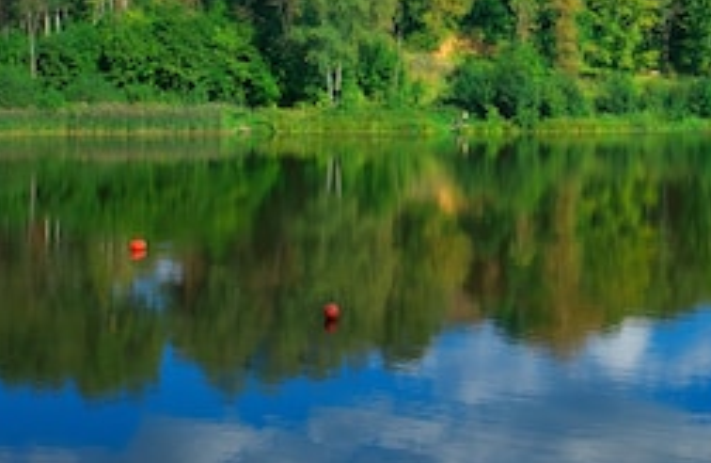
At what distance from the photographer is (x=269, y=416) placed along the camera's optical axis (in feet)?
54.8

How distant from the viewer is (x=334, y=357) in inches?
780

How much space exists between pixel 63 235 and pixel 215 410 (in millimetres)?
16582

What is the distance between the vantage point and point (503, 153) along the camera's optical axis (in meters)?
59.6

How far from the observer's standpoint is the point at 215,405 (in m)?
17.3

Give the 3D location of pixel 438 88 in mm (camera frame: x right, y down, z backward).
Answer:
(5149, -8878, -79383)

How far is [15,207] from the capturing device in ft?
125

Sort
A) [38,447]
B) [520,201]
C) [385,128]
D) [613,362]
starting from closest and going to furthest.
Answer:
[38,447] → [613,362] → [520,201] → [385,128]

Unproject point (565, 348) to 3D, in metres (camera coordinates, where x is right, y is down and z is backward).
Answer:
(3.30, 1.85, -20.05)

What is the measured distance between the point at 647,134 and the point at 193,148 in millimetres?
28604

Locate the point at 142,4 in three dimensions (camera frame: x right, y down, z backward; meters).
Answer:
(-12.94, -13.99, -79.90)

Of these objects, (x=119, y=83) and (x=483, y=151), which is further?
(x=119, y=83)

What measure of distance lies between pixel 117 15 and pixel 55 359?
2346 inches

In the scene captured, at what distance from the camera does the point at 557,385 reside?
17.8 meters

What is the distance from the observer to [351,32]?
7230 cm

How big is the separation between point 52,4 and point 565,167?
35.8 meters

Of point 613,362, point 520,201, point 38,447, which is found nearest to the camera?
point 38,447

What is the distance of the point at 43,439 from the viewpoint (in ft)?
52.5

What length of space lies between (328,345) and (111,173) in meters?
30.0

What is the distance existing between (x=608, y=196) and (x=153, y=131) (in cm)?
3512

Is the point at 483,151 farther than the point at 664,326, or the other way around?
the point at 483,151

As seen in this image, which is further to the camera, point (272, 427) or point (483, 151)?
point (483, 151)

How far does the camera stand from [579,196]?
40.9 metres
